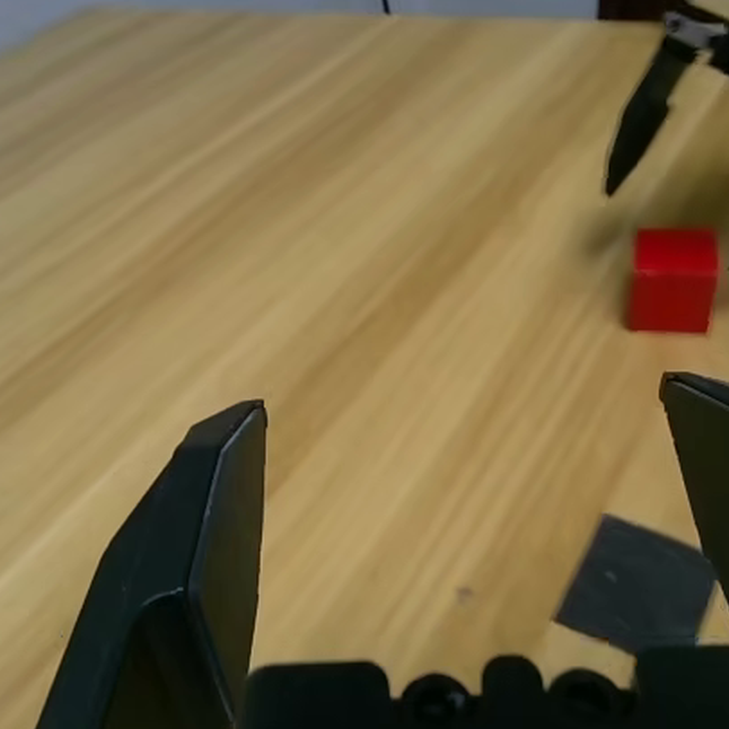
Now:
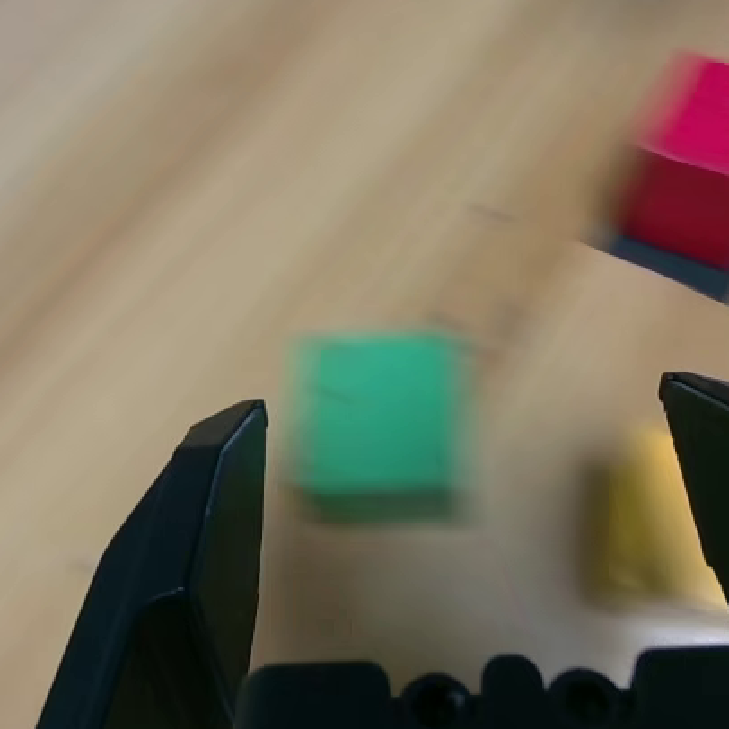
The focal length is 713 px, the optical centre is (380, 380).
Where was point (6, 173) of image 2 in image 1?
[35, 548]
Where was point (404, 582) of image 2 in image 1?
out of view
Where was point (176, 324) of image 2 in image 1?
hidden
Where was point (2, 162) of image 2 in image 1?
[33, 538]
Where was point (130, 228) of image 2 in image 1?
hidden
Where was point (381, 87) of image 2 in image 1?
[353, 470]
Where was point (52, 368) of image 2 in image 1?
out of view
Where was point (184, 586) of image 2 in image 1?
on the gripper
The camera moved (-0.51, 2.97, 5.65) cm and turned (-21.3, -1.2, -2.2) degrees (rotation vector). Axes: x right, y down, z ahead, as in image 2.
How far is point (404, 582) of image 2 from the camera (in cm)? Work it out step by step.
Same point in image 1: out of view, so can't triangulate
Depth by eye ~ 19.1 cm
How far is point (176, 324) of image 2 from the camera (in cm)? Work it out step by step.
Same point in image 1: hidden, so can't triangulate
Depth by eye ~ 23.8 cm
